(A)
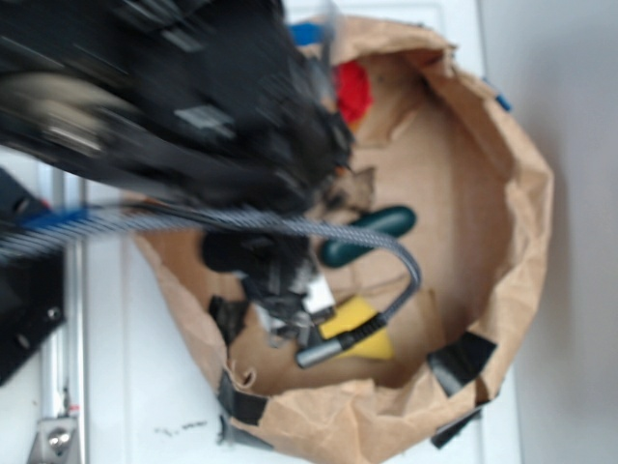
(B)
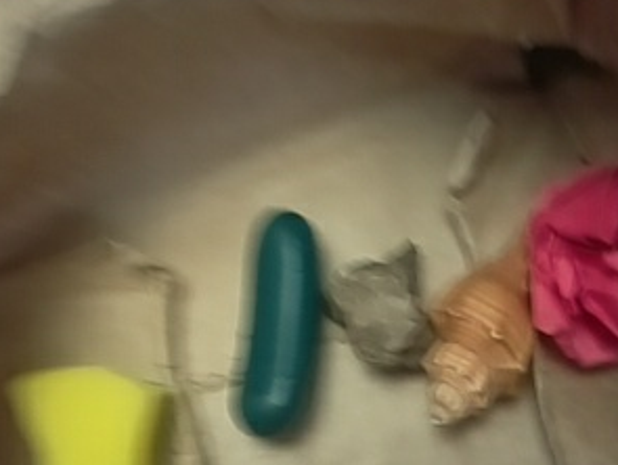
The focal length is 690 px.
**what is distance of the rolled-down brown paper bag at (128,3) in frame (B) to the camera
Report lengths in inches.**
7.6

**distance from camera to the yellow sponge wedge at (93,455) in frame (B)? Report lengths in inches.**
7.4

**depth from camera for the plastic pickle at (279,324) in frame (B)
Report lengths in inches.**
8.2

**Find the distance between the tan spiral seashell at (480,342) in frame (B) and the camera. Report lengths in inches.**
7.9

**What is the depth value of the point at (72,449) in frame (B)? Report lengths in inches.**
7.4

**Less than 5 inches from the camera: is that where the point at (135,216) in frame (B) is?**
no

